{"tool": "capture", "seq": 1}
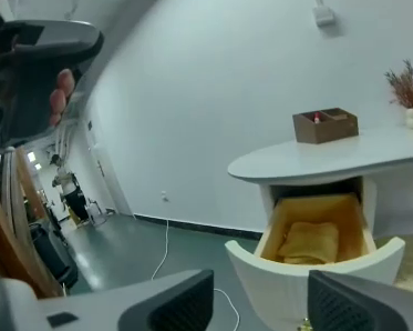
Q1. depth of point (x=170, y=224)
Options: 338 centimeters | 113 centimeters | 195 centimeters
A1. 195 centimeters

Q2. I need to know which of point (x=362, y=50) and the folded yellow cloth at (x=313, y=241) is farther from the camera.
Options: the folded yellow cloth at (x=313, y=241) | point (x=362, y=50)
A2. point (x=362, y=50)

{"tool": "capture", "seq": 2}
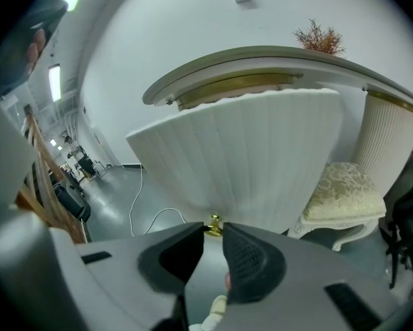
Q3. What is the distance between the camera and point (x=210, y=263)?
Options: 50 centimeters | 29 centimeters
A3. 50 centimeters

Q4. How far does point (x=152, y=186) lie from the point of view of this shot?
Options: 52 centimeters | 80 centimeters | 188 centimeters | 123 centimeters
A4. 123 centimeters

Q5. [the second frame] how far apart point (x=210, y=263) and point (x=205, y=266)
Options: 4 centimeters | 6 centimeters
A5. 4 centimeters

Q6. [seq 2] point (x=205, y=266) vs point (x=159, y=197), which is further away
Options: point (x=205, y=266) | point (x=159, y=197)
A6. point (x=159, y=197)

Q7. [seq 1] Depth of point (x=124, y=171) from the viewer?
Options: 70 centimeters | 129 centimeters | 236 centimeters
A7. 236 centimeters

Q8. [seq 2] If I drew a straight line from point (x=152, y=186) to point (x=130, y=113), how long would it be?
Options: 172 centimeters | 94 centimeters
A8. 94 centimeters

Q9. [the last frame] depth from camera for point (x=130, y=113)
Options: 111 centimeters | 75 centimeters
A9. 111 centimeters

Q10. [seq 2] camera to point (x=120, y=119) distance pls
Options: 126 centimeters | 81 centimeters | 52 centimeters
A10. 126 centimeters

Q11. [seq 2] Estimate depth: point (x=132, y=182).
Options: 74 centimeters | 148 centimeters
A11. 148 centimeters

